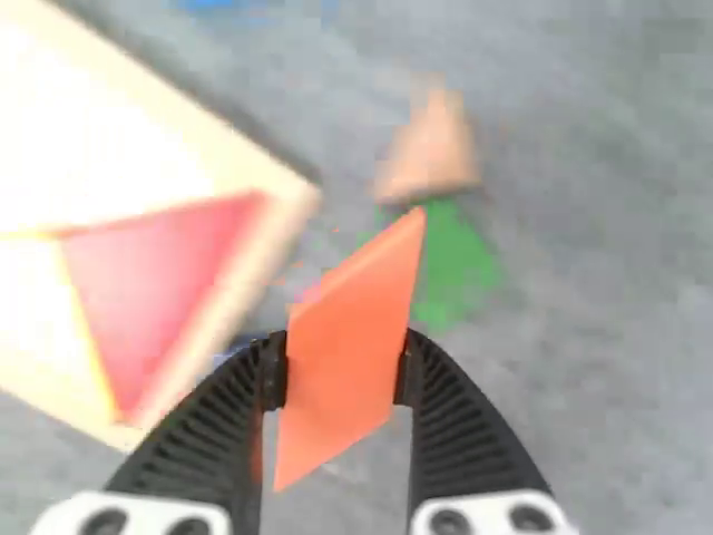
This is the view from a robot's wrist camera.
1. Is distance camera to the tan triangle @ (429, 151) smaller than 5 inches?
no
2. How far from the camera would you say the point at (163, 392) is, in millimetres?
approx. 195 millimetres
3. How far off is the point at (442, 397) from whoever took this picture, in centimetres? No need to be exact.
approx. 10 centimetres
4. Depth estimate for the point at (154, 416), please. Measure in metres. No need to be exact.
approx. 0.20 metres
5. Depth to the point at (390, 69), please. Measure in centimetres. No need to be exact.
approx. 17 centimetres
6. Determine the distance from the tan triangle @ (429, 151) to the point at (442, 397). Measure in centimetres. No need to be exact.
approx. 10 centimetres
